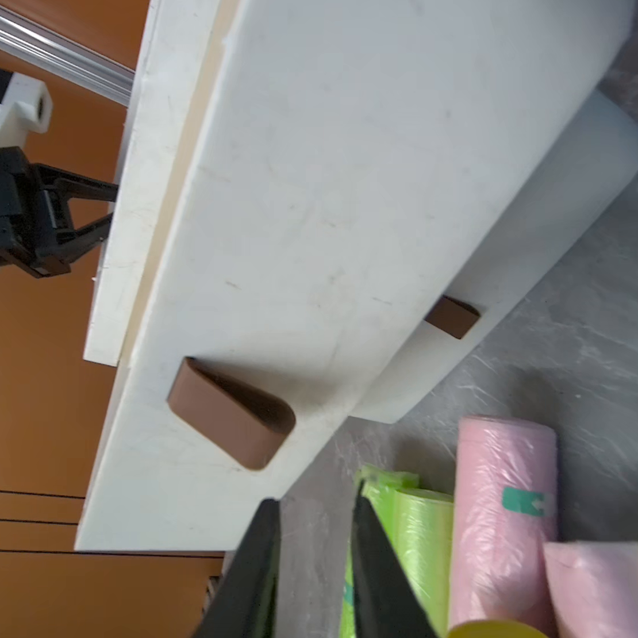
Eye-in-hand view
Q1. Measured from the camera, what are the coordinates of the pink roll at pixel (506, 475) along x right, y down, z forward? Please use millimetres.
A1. (97, 82, 194)

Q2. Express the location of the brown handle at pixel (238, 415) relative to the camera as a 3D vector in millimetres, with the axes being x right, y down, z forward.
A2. (-22, 31, 112)

